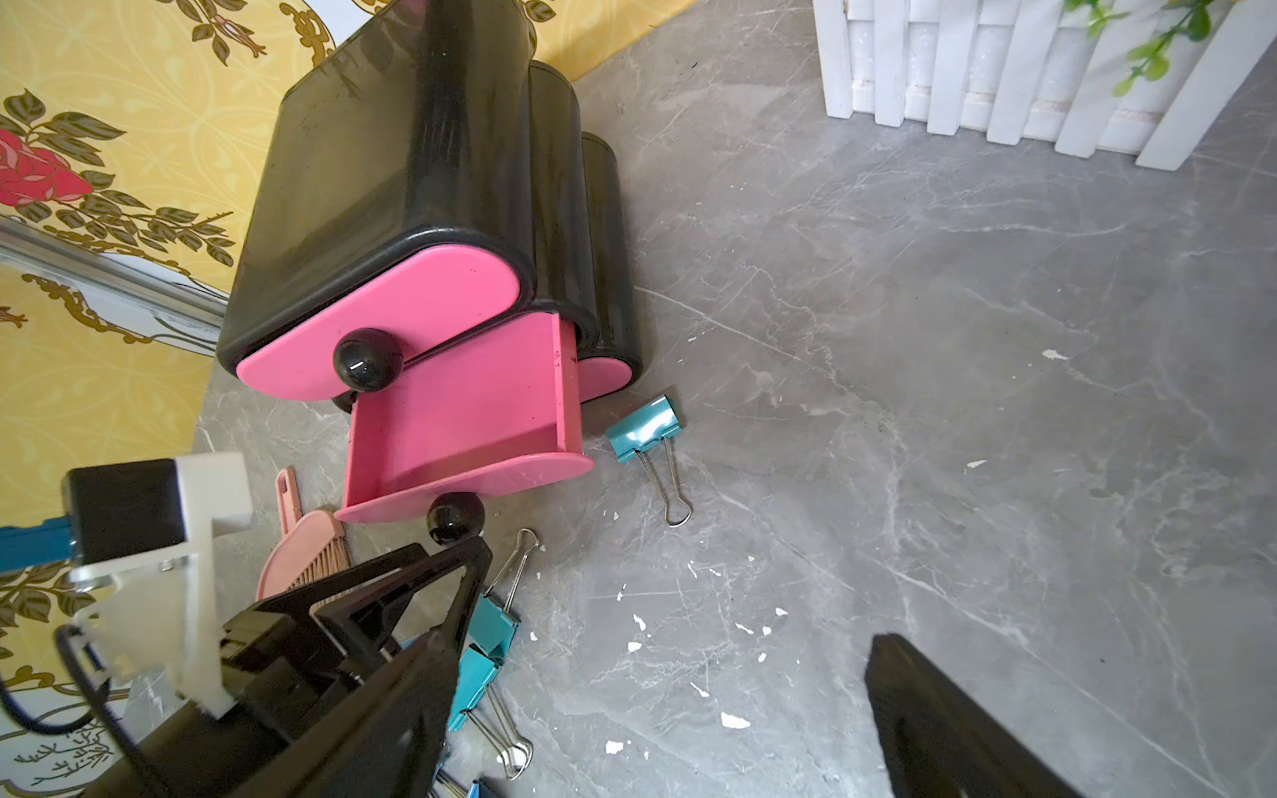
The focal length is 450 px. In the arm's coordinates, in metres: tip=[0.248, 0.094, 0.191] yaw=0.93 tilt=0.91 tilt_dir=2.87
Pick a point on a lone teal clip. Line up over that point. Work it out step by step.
Lone teal clip: at (645, 428)
Spot straight below the gripper: (794, 612)
Gap right in the picture ≈ -0.086 m
Gap up in the picture ≈ 0.107 m
Picture right, in the arm's axes = (cos(yaw), sin(yaw)) = (cos(0.93), sin(0.93)) = (0.598, 0.802)
Picture up, in the arm's axes = (-sin(yaw), cos(yaw)) = (-0.802, 0.598)
Move = gap right × picture right + gap up × picture up = -0.086 × (0.598, 0.802) + 0.107 × (-0.802, 0.598) = (-0.137, -0.005) m
Goal = tip + move = (0.248, 0.094) + (-0.137, -0.005) = (0.111, 0.089) m
Distance to move = √((-0.137)² + (-0.005)²) = 0.137 m
Lined up before the move (within 0.02 m)? 0.137 ≥ 0.02, so no
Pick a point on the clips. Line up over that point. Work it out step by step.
Clips: at (493, 625)
Spot straight below the gripper: (794, 612)
Gap right in the picture ≈ -0.209 m
Gap up in the picture ≈ -0.015 m
Picture right, in the arm's axes = (cos(yaw), sin(yaw)) = (cos(0.93), sin(0.93)) = (0.598, 0.802)
Picture up, in the arm's axes = (-sin(yaw), cos(yaw)) = (-0.802, 0.598)
Move = gap right × picture right + gap up × picture up = -0.209 × (0.598, 0.802) + (-0.015) × (-0.802, 0.598) = (-0.113, -0.177) m
Goal = tip + move = (0.248, 0.094) + (-0.113, -0.177) = (0.135, -0.083) m
Distance to move = √((-0.113)² + (-0.177)²) = 0.210 m
Lined up before the move (within 0.02 m)? 0.210 ≥ 0.02, so no
